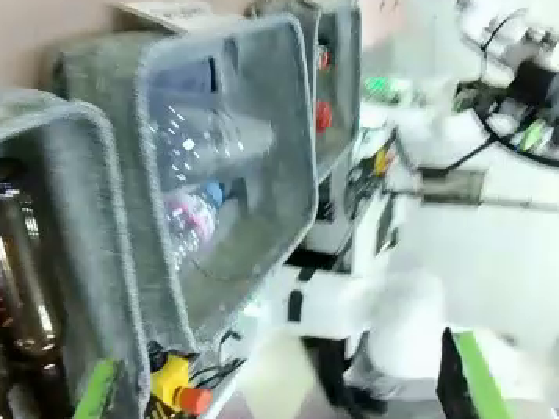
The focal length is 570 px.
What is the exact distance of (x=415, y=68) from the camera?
3363mm

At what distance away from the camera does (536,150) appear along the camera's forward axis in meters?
0.680

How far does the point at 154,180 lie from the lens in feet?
1.120

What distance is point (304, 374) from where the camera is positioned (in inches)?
50.26

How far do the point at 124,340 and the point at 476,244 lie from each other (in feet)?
11.675

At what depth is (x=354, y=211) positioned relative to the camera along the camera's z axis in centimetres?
216.8

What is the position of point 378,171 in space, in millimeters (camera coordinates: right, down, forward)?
(403, -157, 2292)

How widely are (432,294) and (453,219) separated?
2.884m

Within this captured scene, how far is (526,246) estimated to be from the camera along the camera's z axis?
349.9 centimetres

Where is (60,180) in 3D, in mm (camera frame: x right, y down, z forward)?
(-128, -17, 315)

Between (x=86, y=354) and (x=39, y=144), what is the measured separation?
156mm

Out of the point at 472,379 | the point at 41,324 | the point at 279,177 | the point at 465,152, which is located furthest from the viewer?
the point at 465,152

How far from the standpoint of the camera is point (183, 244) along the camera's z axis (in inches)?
21.25

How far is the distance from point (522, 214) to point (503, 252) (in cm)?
29.5

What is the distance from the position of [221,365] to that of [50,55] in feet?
2.465

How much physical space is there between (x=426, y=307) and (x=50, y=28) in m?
0.694

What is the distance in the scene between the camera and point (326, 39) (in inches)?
34.71

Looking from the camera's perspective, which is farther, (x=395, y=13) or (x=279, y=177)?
(x=395, y=13)

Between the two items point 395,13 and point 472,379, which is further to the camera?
point 395,13

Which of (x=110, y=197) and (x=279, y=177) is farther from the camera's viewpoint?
(x=279, y=177)

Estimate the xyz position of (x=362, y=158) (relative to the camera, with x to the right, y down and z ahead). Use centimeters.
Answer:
(30.5, -18.6, 206.0)

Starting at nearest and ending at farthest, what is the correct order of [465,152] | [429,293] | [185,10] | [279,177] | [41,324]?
1. [41,324]
2. [185,10]
3. [279,177]
4. [429,293]
5. [465,152]

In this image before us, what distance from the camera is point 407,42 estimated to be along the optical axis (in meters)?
3.324
